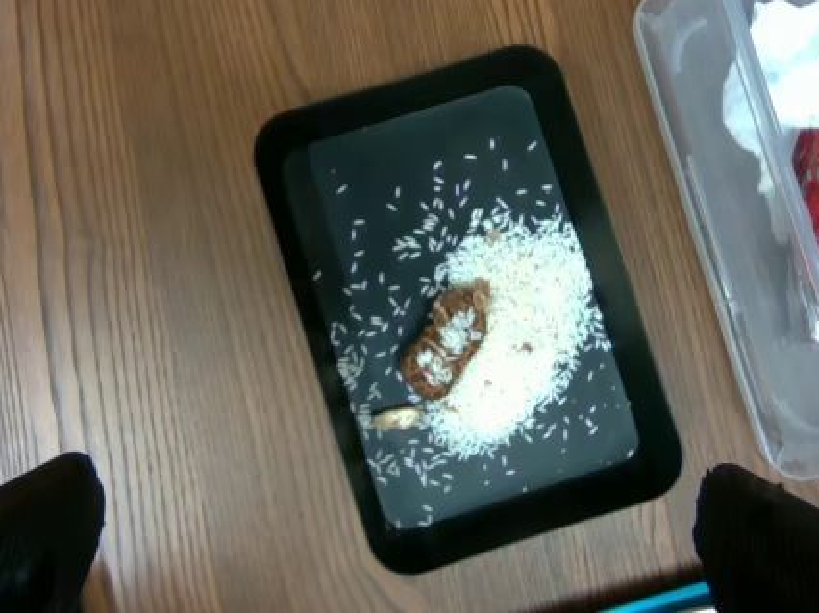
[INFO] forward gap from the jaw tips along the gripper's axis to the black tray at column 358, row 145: 320 mm
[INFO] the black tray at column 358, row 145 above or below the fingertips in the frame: above
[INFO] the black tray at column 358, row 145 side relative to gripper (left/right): left
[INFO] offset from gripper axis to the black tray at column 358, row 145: left 28 mm; down 31 mm
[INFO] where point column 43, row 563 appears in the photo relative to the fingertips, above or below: below
